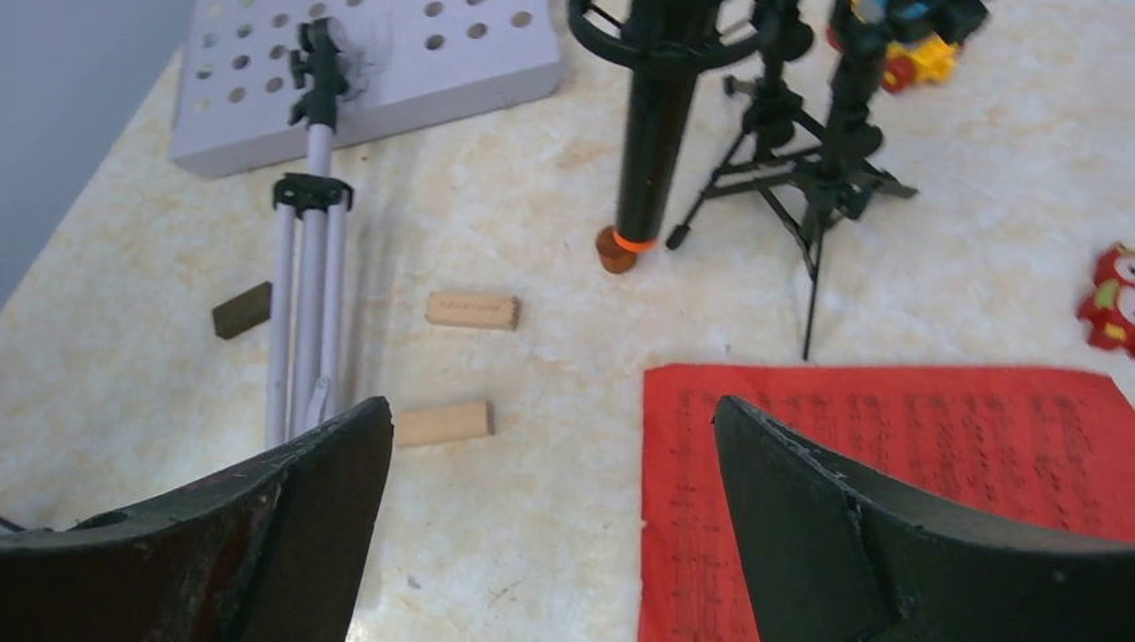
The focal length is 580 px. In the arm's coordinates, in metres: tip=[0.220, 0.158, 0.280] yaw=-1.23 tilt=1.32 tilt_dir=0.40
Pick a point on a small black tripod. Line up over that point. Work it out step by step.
Small black tripod: pixel (829, 173)
Going straight down, the gripper lands at: (645, 522)
Error right in the picture ≈ 0.130 m
Error up in the picture ≈ 0.184 m
Picture right, in the arm's axes = (cos(yaw), sin(yaw)) = (cos(-1.23), sin(-1.23)) = (0.334, -0.942)
Picture up, in the arm's axes = (-sin(yaw), cos(yaw)) = (0.942, 0.334)
Move = error right × picture right + error up × picture up = 0.130 × (0.334, -0.942) + 0.184 × (0.942, 0.334) = (0.217, -0.061) m
Goal = tip + move = (0.220, 0.158) + (0.217, -0.061) = (0.437, 0.097) m
Length of the move = √(0.217² + (-0.061)²) = 0.225 m
Lined up already (within 0.02 m)? 0.225 ≥ 0.02, so no
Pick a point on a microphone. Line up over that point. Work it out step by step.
Microphone: pixel (668, 46)
Going straight down, the gripper lands at: (645, 522)
Error right in the picture ≈ 0.041 m
Error up in the picture ≈ 0.179 m
Picture right, in the arm's axes = (cos(yaw), sin(yaw)) = (cos(-1.23), sin(-1.23)) = (0.334, -0.942)
Picture up, in the arm's axes = (-sin(yaw), cos(yaw)) = (0.942, 0.334)
Move = error right × picture right + error up × picture up = 0.041 × (0.334, -0.942) + 0.179 × (0.942, 0.334) = (0.182, 0.021) m
Goal = tip + move = (0.220, 0.158) + (0.182, 0.021) = (0.402, 0.179) m
Length of the move = √(0.182² + 0.021²) = 0.183 m
Lined up already (within 0.02 m)? 0.183 ≥ 0.02, so no
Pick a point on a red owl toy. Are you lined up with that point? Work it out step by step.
Red owl toy: pixel (1100, 314)
Going straight down, the gripper lands at: (645, 522)
Error right in the picture ≈ 0.300 m
Error up in the picture ≈ 0.117 m
Picture right, in the arm's axes = (cos(yaw), sin(yaw)) = (cos(-1.23), sin(-1.23)) = (0.334, -0.942)
Picture up, in the arm's axes = (-sin(yaw), cos(yaw)) = (0.942, 0.334)
Move = error right × picture right + error up × picture up = 0.300 × (0.334, -0.942) + 0.117 × (0.942, 0.334) = (0.210, -0.244) m
Goal = tip + move = (0.220, 0.158) + (0.210, -0.244) = (0.430, -0.086) m
Length of the move = √(0.210² + (-0.244)²) = 0.322 m
Lined up (within 0.02 m)? 0.322 ≥ 0.02, so no
